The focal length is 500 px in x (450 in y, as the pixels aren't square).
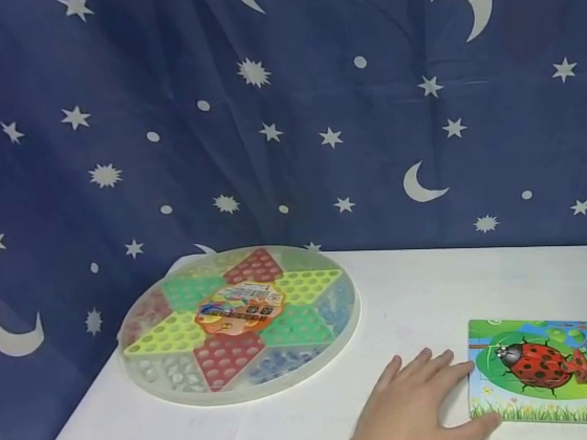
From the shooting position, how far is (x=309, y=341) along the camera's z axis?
56.9 cm

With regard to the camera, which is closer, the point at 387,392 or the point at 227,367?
the point at 387,392

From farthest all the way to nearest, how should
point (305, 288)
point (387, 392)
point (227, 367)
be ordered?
point (305, 288) → point (227, 367) → point (387, 392)

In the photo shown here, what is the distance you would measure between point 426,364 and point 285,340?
0.169 m

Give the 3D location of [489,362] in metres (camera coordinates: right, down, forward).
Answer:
(0.207, 0.169, 0.496)

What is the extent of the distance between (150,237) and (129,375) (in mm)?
242

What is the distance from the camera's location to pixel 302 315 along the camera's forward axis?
0.611 meters

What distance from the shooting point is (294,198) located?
707 mm

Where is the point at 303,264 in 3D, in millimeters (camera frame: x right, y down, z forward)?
(13, 67, 696)

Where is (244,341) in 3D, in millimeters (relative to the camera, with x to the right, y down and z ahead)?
(-55, 153, 585)

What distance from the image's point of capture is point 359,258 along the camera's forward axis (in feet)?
2.358

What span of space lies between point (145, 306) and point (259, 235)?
7.15 inches

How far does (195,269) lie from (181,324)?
0.420 ft

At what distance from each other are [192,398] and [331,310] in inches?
7.25

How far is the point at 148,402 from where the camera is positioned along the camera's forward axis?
543mm

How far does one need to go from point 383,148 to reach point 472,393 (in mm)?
344

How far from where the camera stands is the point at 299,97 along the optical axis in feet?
2.015

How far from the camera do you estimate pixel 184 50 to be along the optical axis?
1.990 feet

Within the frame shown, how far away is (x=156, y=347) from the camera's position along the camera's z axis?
60.4cm

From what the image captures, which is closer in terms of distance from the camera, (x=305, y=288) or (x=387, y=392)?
(x=387, y=392)

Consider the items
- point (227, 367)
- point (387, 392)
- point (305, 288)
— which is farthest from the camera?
point (305, 288)

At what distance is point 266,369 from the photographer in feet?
1.786
